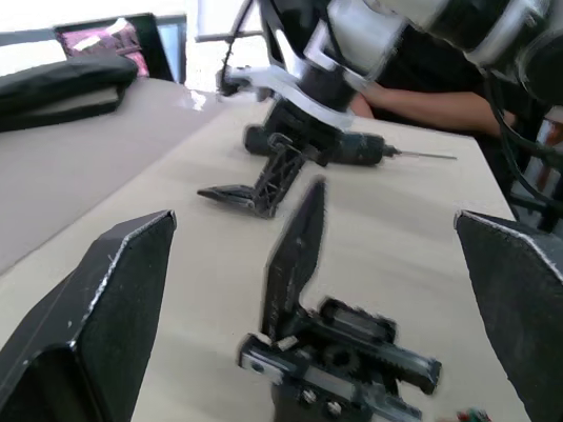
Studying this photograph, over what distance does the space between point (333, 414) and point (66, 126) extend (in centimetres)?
50.3

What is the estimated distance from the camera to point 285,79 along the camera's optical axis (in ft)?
1.084

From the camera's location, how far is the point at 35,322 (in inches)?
2.48

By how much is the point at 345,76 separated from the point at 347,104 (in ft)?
0.083

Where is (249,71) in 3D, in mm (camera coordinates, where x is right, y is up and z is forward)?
(-26, 115, 334)

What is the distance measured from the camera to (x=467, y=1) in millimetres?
258

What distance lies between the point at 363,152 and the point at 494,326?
0.433 metres

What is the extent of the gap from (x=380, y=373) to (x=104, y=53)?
1.008 metres

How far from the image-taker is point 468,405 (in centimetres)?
23.2

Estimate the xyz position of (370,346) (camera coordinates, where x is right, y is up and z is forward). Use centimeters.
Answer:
(3.9, -5.8, 18.2)

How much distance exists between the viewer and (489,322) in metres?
0.088

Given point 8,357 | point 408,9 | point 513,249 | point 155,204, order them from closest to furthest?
point 8,357 < point 513,249 < point 408,9 < point 155,204

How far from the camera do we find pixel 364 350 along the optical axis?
180 mm

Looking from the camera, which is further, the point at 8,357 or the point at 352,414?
the point at 352,414

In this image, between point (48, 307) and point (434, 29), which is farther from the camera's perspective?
point (434, 29)

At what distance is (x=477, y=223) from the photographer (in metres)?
0.094

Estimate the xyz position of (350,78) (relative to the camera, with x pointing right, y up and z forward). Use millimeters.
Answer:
(52, 101, 310)

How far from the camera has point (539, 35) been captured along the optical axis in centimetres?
25.9

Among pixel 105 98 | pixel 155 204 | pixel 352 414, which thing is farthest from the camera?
pixel 105 98

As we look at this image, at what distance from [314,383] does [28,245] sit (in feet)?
0.852

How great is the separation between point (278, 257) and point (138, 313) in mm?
80

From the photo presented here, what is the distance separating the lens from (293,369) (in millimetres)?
165

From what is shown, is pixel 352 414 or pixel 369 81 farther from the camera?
pixel 369 81
